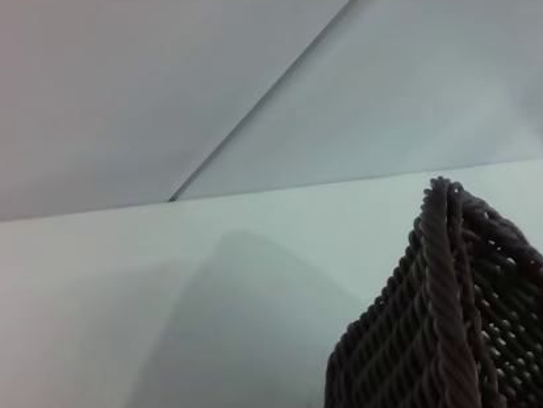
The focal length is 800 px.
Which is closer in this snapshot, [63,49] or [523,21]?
[63,49]

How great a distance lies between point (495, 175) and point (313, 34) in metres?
0.428

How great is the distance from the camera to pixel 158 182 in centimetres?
38.3

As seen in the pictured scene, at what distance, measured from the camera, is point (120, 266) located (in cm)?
36.0

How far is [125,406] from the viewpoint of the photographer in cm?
31.5

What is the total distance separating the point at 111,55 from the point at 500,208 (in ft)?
1.594

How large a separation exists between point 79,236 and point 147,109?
7.2 centimetres

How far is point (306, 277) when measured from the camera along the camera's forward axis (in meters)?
0.446

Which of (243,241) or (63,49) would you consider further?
(243,241)

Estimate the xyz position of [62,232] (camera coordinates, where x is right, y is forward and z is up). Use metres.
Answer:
(-0.090, 0.351, -0.012)

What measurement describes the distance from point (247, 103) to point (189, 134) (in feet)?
0.097

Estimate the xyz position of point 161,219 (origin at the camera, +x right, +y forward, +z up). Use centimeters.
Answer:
(-5.5, 39.8, -0.8)

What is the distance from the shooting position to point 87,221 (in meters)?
0.365

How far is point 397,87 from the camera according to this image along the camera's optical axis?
44.2cm

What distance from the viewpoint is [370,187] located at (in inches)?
22.02

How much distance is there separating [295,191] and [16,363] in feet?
0.770

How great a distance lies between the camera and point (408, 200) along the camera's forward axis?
0.585 metres

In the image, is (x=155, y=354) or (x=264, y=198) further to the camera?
(x=264, y=198)

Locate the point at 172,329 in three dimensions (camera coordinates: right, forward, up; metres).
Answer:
(-0.044, 0.356, -0.056)

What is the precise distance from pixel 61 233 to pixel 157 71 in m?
0.093

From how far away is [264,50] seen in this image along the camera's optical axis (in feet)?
1.080
